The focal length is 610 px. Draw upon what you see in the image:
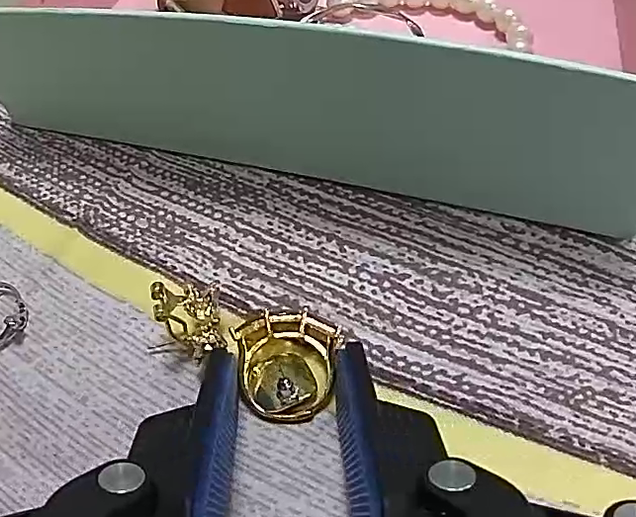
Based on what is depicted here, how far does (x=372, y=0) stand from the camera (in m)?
0.198

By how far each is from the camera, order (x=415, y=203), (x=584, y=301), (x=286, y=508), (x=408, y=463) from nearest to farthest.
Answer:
(x=408, y=463) < (x=286, y=508) < (x=584, y=301) < (x=415, y=203)

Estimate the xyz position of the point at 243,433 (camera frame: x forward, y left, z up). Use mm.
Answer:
(121, 15, -36)

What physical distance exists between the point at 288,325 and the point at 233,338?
0.012 metres

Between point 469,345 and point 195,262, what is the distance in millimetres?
68

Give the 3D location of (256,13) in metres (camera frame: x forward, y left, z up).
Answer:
(0.185, 0.020, 0.079)

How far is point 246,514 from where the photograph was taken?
0.110 m

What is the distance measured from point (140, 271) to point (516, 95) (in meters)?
0.097

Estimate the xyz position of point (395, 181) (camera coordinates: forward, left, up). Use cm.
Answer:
(14.9, -1.9, 1.9)

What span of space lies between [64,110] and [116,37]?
4.3 centimetres

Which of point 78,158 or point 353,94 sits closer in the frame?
point 353,94

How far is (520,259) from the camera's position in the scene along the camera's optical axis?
0.140m

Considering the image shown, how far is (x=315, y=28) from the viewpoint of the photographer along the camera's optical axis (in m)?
0.117

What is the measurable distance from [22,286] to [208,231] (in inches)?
2.04

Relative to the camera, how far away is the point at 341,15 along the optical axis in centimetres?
19.7

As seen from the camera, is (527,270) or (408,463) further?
(527,270)

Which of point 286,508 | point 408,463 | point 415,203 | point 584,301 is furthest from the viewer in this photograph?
point 415,203

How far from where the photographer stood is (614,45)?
7.10 inches

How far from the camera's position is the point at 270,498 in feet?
0.366

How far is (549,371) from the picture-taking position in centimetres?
12.3

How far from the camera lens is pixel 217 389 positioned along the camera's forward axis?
0.351ft

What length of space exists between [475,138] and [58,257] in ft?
0.357
